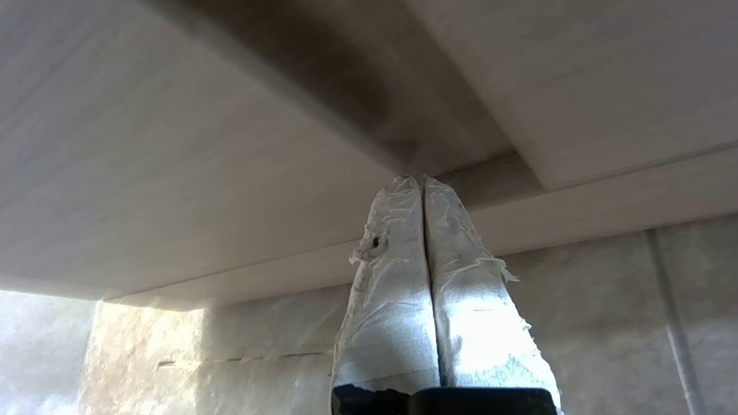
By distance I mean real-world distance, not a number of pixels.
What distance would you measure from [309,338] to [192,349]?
132mm

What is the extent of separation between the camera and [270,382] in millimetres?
311

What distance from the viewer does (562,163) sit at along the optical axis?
0.142m

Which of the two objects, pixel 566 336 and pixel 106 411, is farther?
pixel 106 411

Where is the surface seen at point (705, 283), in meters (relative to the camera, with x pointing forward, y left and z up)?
(0.192, -0.165, -0.037)

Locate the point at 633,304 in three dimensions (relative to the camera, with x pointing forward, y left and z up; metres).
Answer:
(0.207, -0.138, -0.051)

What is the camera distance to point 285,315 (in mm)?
326

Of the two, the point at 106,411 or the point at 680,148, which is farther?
the point at 106,411

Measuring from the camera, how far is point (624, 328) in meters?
0.205

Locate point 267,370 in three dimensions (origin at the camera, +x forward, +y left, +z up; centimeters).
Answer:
(31.6, 7.7, -12.5)

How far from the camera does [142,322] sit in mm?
421

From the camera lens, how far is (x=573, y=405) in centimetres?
20.7

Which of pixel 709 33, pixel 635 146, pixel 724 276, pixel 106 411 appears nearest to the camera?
pixel 709 33

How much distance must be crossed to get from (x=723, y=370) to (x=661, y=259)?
5.6 cm

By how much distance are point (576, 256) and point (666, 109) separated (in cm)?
13.4

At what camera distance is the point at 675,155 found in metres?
0.137

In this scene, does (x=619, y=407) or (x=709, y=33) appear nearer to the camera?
(x=709, y=33)

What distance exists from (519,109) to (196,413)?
1.157 ft

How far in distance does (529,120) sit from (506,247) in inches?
4.78

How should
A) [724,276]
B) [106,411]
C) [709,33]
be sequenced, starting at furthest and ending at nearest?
[106,411]
[724,276]
[709,33]

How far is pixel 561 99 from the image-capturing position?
111 millimetres

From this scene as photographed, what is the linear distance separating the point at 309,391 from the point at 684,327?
0.761 ft

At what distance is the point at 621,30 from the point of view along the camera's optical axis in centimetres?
8.9
